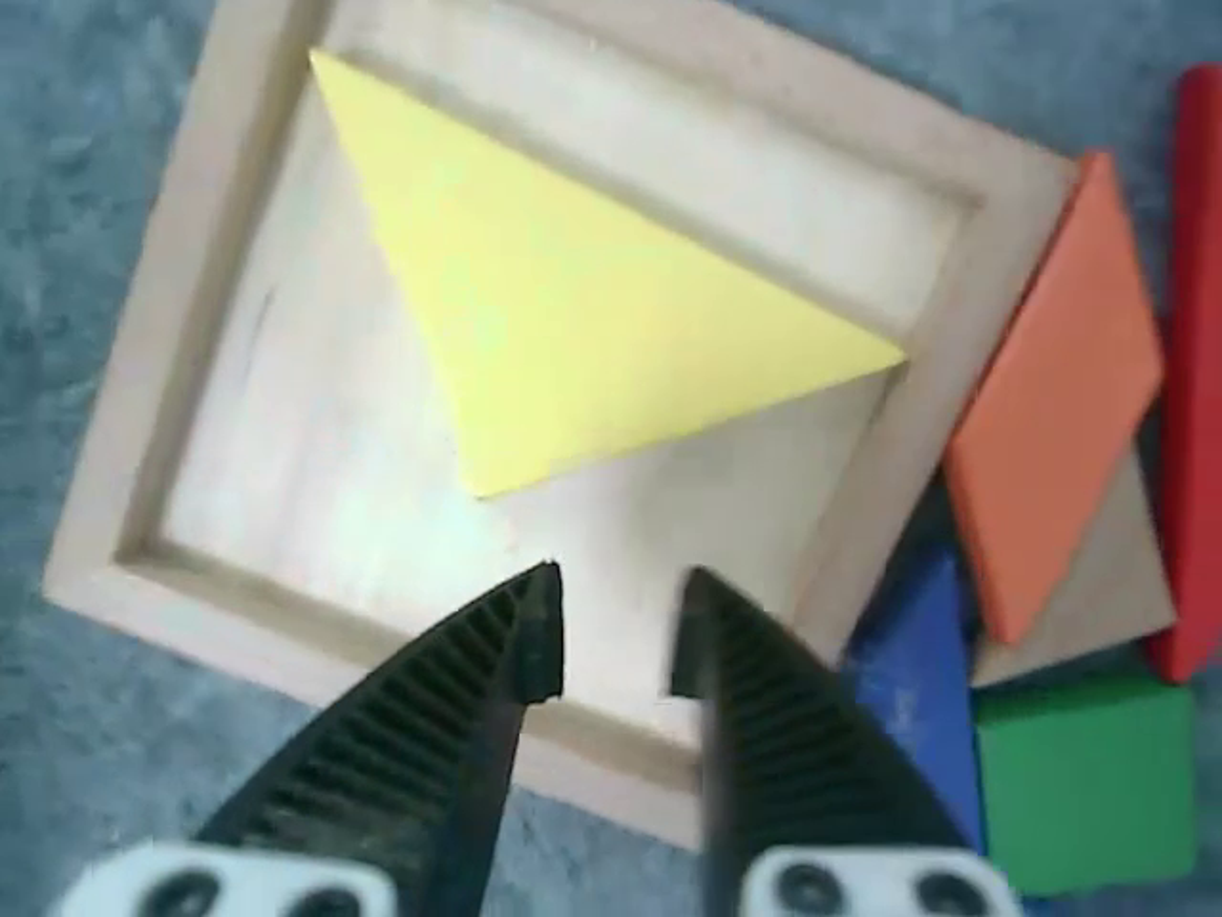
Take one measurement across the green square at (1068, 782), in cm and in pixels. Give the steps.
True span ≈ 3.5 cm
Edge pixels: (982, 791), (1193, 770)
Span in pixels = √((1193 − 982)² + (791 − 770)²) = 212 px
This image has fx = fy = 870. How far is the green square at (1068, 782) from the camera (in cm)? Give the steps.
Depth = focal length × true span ÷ span in pixels = 870 × 3.5 ÷ 212 = 14.4 cm
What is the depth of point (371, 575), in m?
0.151
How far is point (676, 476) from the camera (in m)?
0.143
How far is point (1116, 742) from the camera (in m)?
0.146
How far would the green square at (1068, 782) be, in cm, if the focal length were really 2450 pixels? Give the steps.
Depth = focal length × true span ÷ span in pixels = 2450 × 3.5 ÷ 212 = 40.4 cm
